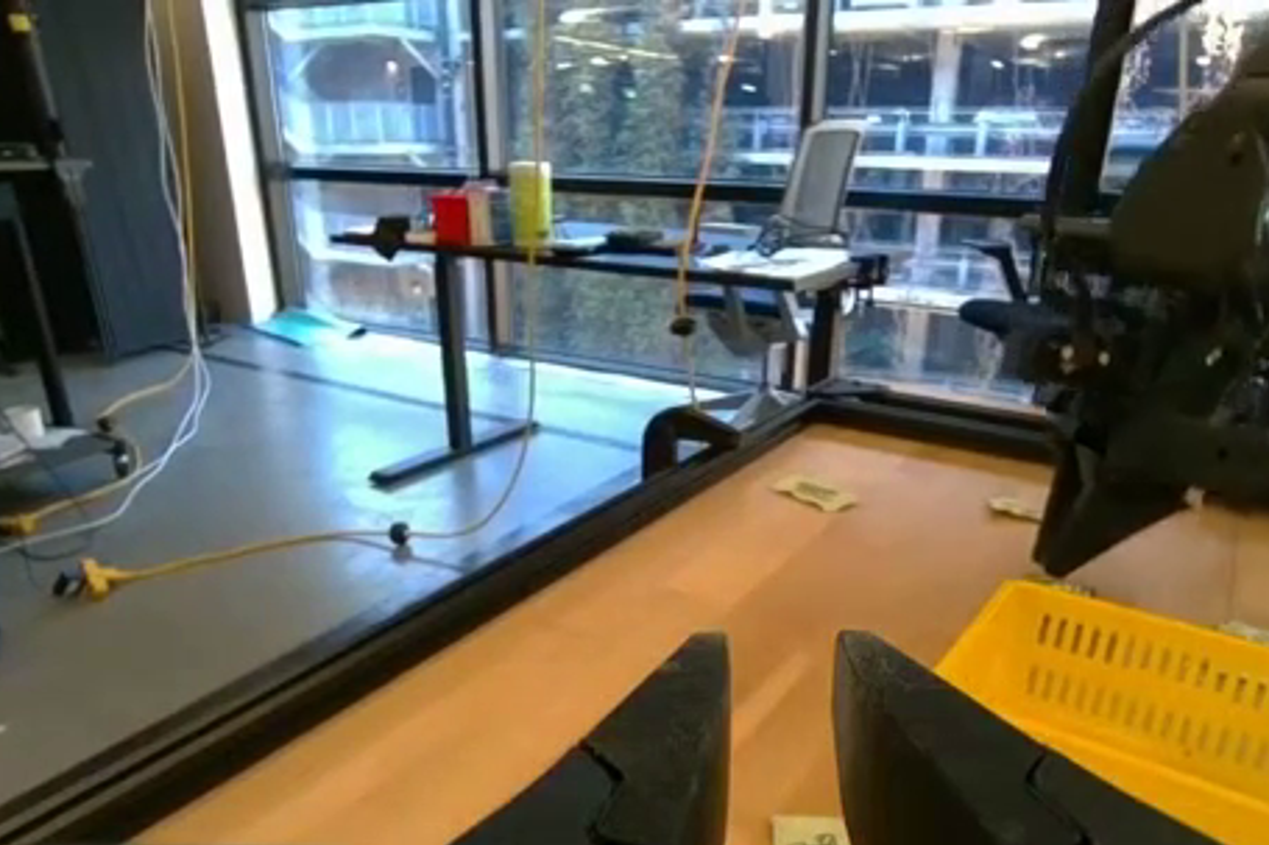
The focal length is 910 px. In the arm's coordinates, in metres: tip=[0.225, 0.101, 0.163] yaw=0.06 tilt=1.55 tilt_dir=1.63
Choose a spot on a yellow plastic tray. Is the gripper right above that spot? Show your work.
Yellow plastic tray: pixel (1264, 740)
Where the gripper would land: below the picture
Offset right in the picture ≈ 0.234 m
Offset up in the picture ≈ 0.204 m
Picture right, in the arm's axes = (cos(yaw), sin(yaw)) = (cos(0.06), sin(0.06)) = (0.998, 0.060)
Picture up, in the arm's axes = (-sin(yaw), cos(yaw)) = (-0.060, 0.998)
Move = offset right × picture right + offset up × picture up = 0.234 × (0.998, 0.060) + 0.204 × (-0.060, 0.998) = (0.221, 0.218) m
Target = tip + move = (0.225, 0.101) + (0.221, 0.218) = (0.446, 0.319) m
Length of the move = √(0.221² + 0.218²) = 0.310 m
Lined up (within 0.02 m)? 0.310 ≥ 0.02, so no
